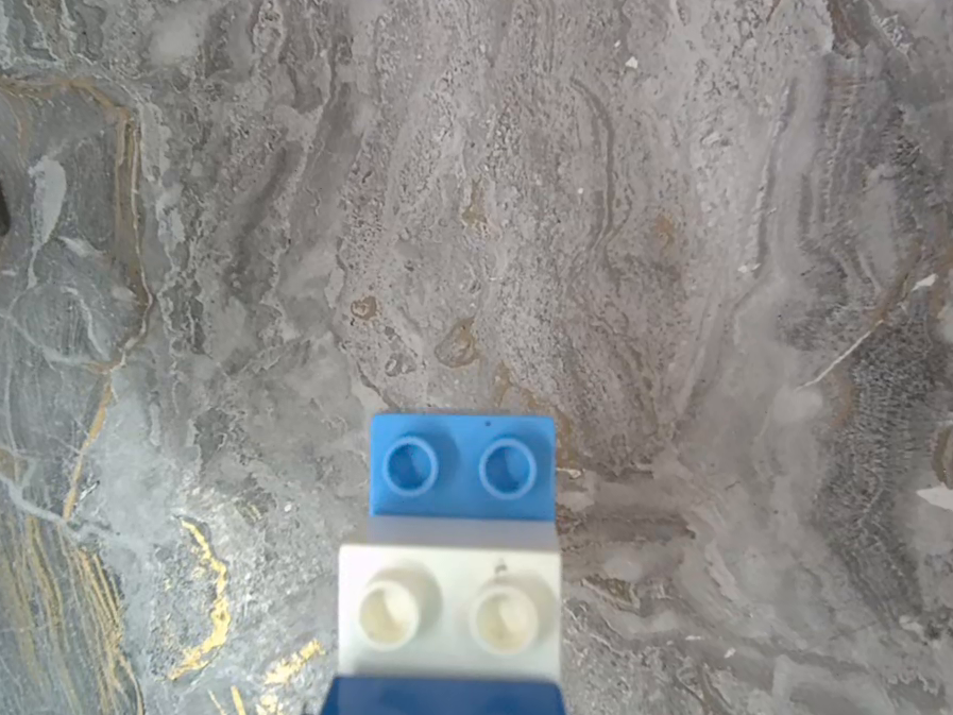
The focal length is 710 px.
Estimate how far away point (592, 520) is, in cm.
23.1
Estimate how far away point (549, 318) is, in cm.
23.3
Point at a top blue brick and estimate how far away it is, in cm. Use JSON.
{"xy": [454, 463], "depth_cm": 11.0}
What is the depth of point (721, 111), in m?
0.227
